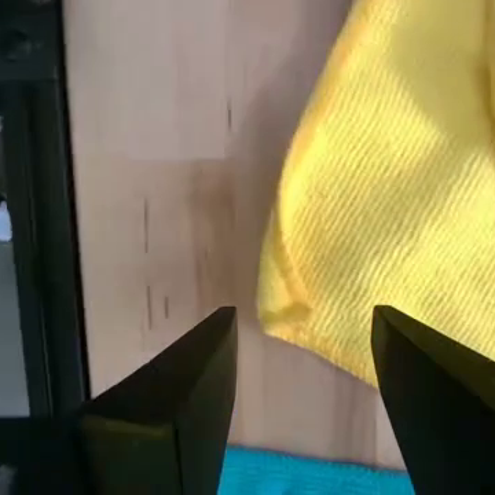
**Does the part of the yellow cloth seen at column 487, row 206 lie within pixel columns 0 to width / 2?
Options: yes | no**
no

**Would the right arm have the shorter reach to the yellow cloth seen at column 487, row 206, if arms stood at the photo's left and right edges?
Options: yes | no**
yes

